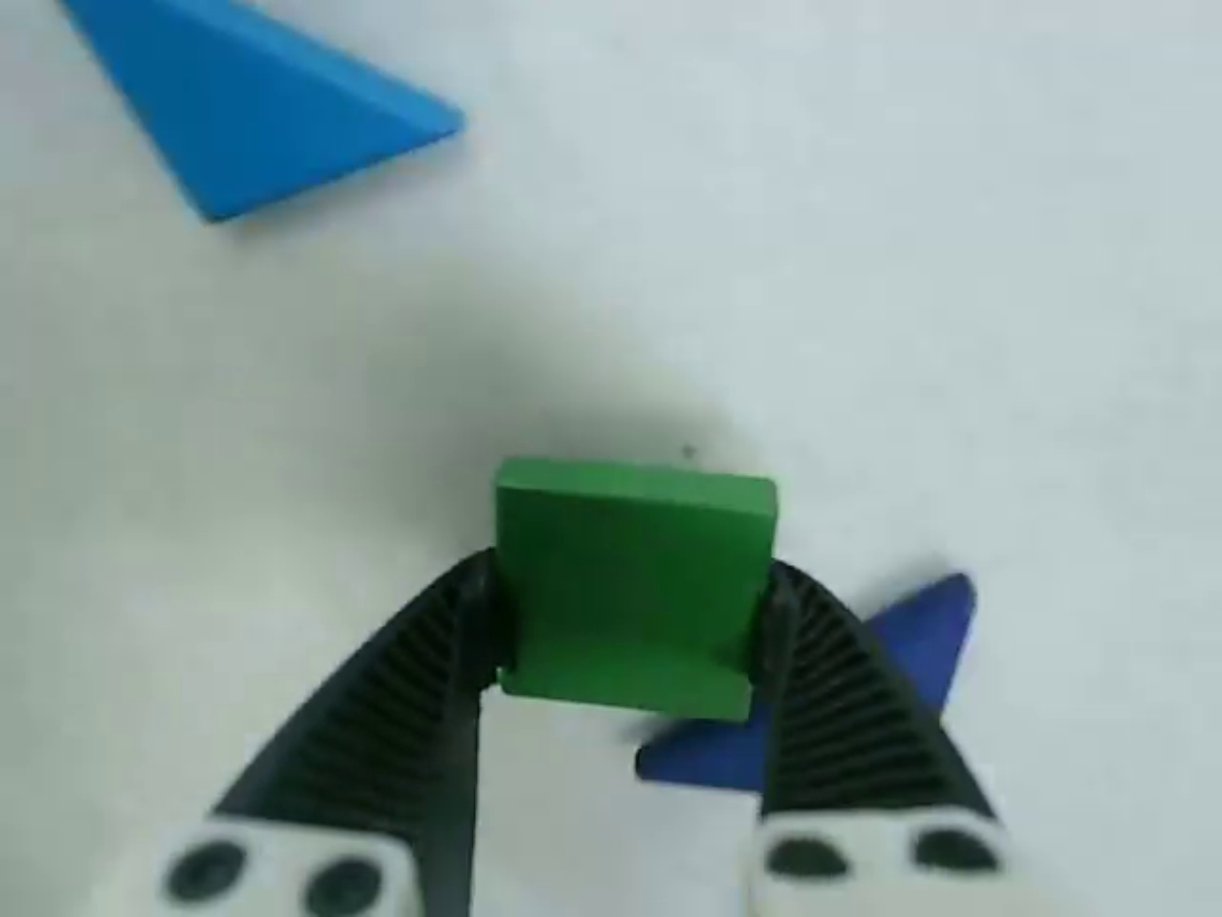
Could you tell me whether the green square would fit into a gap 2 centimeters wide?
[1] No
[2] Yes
1
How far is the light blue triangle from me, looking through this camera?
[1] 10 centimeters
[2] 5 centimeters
1
